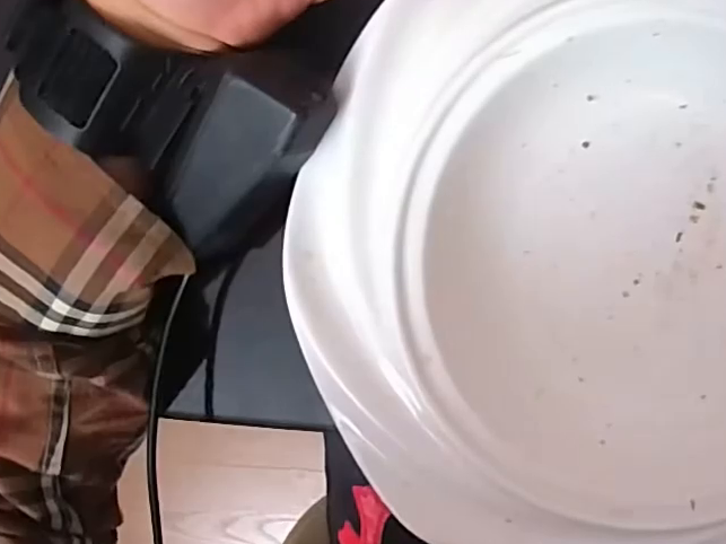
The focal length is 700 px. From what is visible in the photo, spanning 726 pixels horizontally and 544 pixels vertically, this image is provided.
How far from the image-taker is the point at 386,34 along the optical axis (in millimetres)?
182

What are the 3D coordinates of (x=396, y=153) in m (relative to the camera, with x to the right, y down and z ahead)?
(0.008, -0.032, 0.188)

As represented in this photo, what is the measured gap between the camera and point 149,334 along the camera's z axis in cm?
23.7

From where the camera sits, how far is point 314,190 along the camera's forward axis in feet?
0.635

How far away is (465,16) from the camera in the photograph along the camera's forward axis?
0.177 m

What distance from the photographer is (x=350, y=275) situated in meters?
0.196

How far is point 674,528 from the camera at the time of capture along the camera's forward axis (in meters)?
0.190

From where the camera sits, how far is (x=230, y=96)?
17.1cm

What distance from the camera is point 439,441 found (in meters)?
0.201

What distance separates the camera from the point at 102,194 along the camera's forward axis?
0.183 meters
